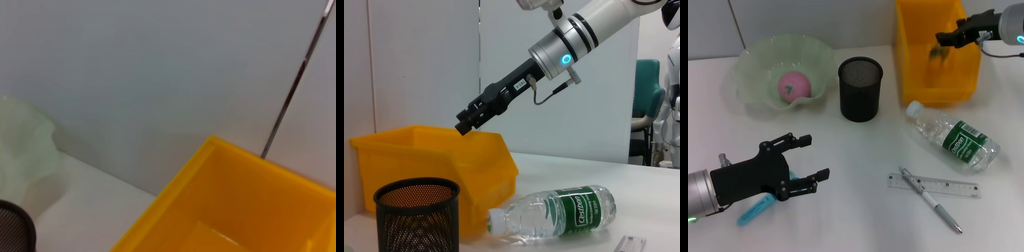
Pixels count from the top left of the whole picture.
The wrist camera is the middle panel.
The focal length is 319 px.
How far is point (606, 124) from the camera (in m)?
0.780
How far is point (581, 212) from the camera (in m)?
0.409
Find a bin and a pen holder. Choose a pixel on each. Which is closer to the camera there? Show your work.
Bin: pixel (449, 162), depth ≈ 39.9 cm
Pen holder: pixel (418, 220), depth ≈ 28.6 cm
Depths: 28.6 < 39.9
Closer: pen holder
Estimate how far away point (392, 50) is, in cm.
54.0
